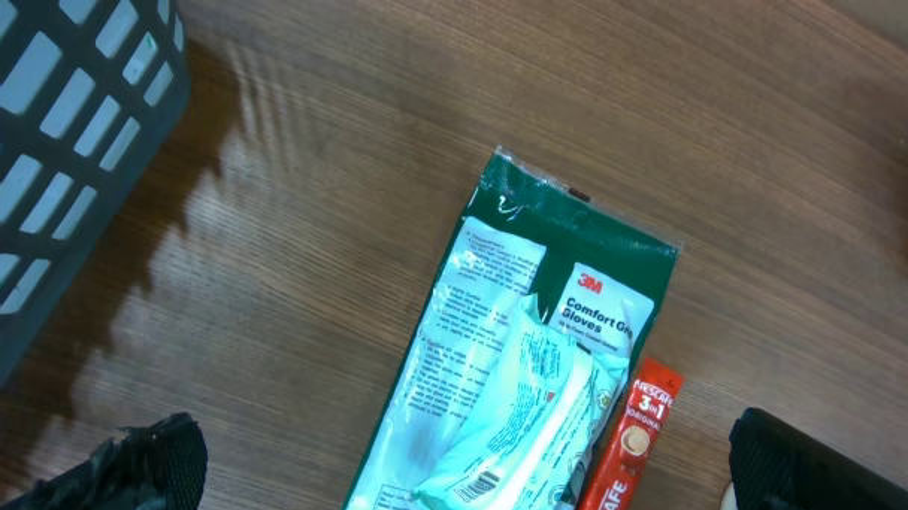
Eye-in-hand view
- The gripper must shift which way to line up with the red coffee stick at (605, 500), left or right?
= right
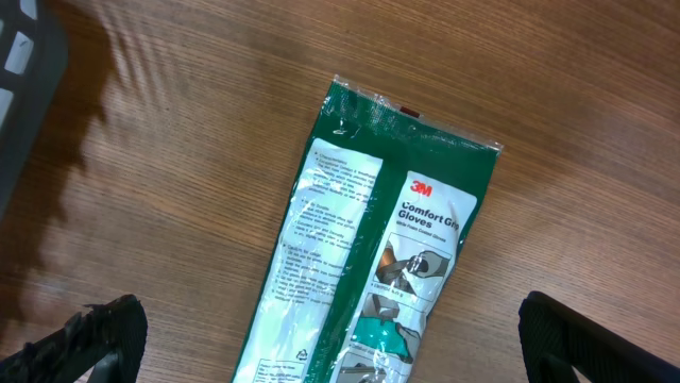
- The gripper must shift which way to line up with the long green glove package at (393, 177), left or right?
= right
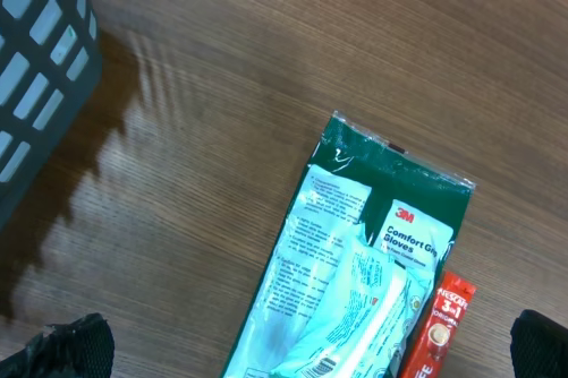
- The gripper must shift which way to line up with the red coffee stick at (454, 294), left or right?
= right
